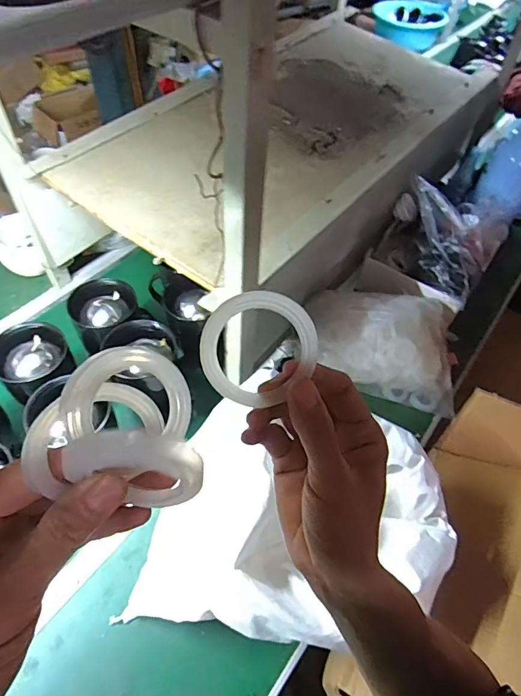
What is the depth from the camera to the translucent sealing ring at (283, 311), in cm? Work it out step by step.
Opposite edges: (199, 349), (318, 349)
Real size across the line of sight ≈ 6.7 cm
Apparent size = 318 - 199 = 119 px
Focal length ≈ 440 px
Distance from the camera = focal length * real size / apparent size = 440 * 6.7 / 119 = 24.8 cm
